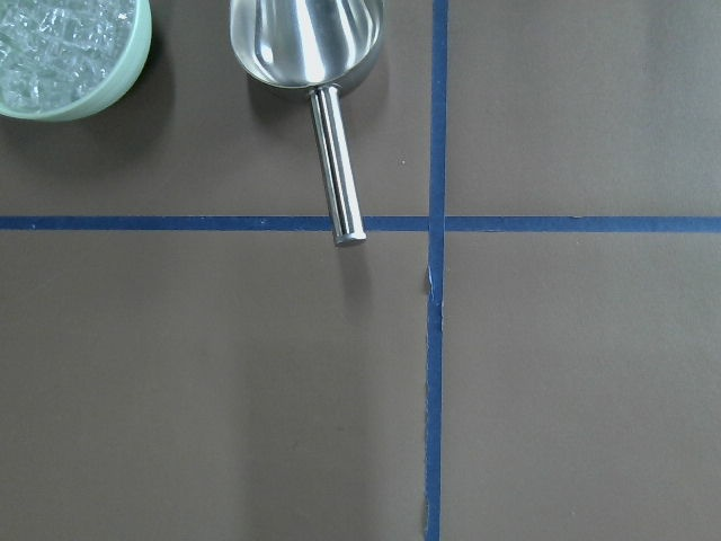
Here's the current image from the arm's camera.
need distance the spot at 409,161 to the spot at 317,460
Answer in mm. Answer in a sentence.
A string stretched from the spot at 409,161 to the spot at 317,460 would measure 210 mm.
So how far is the spot at 697,512 from the spot at 220,523? Answer in mm. Answer in a sentence.
Measured in 3D, the distance from the spot at 697,512 to the spot at 220,523 is 310 mm.
distance from camera to the spot at 701,296? Answer in mm. Tell me briefly.
The depth at the spot at 701,296 is 328 mm.
The spot at 423,176 to the spot at 114,328, how far? Answer in mm. Answer in a sentence.
Measured point to point, the spot at 423,176 and the spot at 114,328 are 239 mm apart.
please estimate depth for the spot at 409,161
Answer in mm. Tell me briefly.
The spot at 409,161 sits 348 mm from the camera.
How far does the camera sit from the spot at 423,176? Answer in mm. Answer in a sentence.
The photo places the spot at 423,176 at a depth of 347 mm.
